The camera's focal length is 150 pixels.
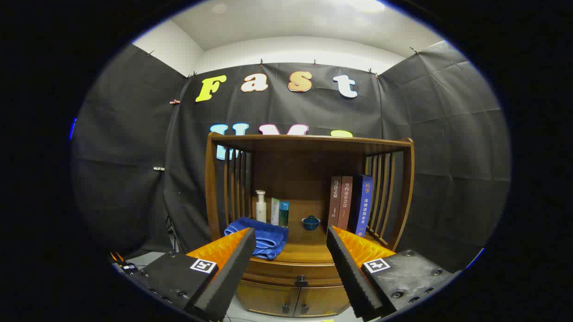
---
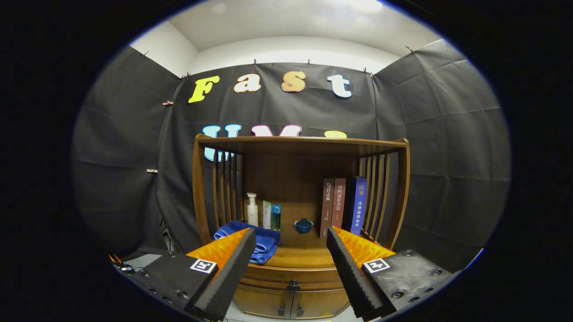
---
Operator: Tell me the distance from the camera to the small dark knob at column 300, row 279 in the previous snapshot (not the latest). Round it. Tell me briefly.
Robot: Roughly 33 cm from the viewpoint.
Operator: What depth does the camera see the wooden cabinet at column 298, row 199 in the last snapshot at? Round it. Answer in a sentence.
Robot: It's about 67 cm away.
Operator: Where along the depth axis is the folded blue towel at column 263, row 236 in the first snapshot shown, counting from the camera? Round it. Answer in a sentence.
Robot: I'd say 40 cm.
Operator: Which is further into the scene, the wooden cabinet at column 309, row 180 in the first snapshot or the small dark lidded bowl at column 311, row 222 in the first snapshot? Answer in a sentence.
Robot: The wooden cabinet is further away.
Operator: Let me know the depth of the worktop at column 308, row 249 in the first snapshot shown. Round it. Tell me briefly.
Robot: Somewhere near 41 cm.
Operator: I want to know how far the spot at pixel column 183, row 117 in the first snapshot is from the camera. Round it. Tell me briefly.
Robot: 117 cm from the camera.
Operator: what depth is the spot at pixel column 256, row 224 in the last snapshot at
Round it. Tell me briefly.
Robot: Roughly 57 cm.
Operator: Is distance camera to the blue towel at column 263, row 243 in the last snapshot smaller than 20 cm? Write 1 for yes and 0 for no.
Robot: 0
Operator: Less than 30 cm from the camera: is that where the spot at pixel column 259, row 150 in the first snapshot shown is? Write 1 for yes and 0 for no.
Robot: 0
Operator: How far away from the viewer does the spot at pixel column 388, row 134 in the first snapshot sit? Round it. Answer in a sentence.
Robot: The depth is 100 cm.
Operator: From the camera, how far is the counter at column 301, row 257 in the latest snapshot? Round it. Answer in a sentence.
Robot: It's about 37 cm away.
